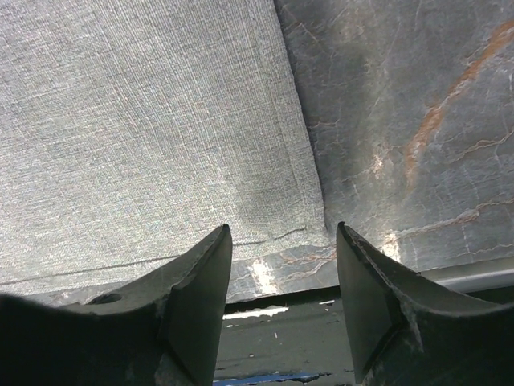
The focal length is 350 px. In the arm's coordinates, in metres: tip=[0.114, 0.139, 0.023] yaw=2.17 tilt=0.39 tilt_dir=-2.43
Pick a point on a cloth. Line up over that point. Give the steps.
Cloth: at (129, 144)
Spot straight below the gripper: (285, 210)
Offset right in the image ≈ -0.069 m
Offset up in the image ≈ 0.032 m
Image right, in the arm's axes = (cos(yaw), sin(yaw)) = (cos(2.17), sin(2.17)) = (-0.564, 0.826)
Image up, in the arm's axes = (-sin(yaw), cos(yaw)) = (-0.826, -0.564)
Move = offset right * image right + offset up * image up = -0.069 * (-0.564, 0.826) + 0.032 * (-0.826, -0.564) = (0.012, -0.075) m
New position = tip + move = (0.114, 0.139) + (0.012, -0.075) = (0.126, 0.064) m
Length of the move = sqrt(0.012^2 + (-0.075)^2) = 0.076 m
Lined up before the move (within 0.02 m)? 0.076 >= 0.02, so no
